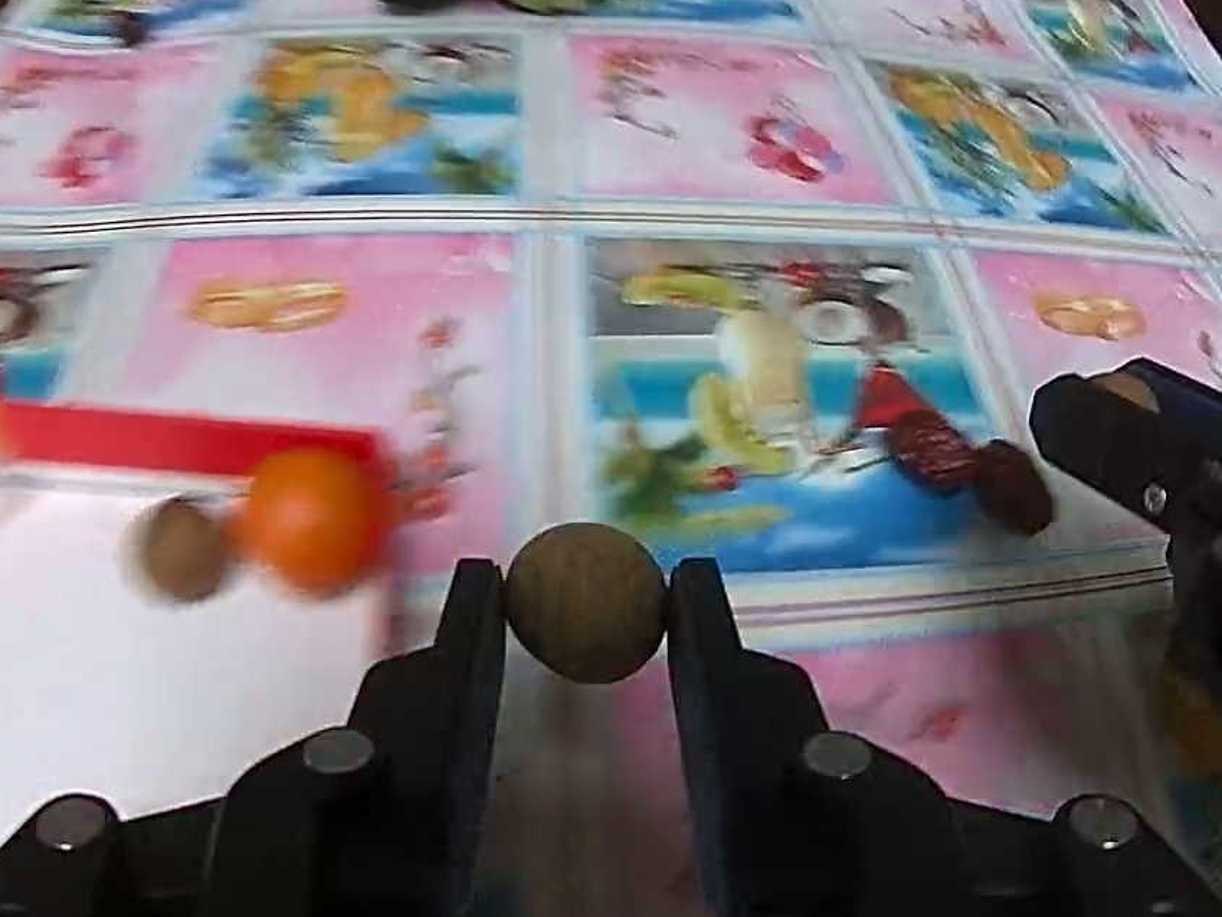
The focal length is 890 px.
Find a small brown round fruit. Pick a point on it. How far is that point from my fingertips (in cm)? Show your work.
Where the fingertips would meet: at (577, 596), depth ≈ 13.1 cm
Small brown round fruit: at (585, 596), depth ≈ 11.1 cm
Forward = object depth - fingertip depth = 11.1 - 13.1 = -2.0 cm
Right of the fingertips ≈ 0.1 cm
Down from the fingertips ≈ -0.5 cm
Straight-line distance = √(forward² + right² + down²) = √((-2.0)² + 0.1² + (-0.5)²) = 2.1 cm
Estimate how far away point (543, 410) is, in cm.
25.0
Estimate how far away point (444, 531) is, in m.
0.22
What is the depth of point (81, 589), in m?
0.19
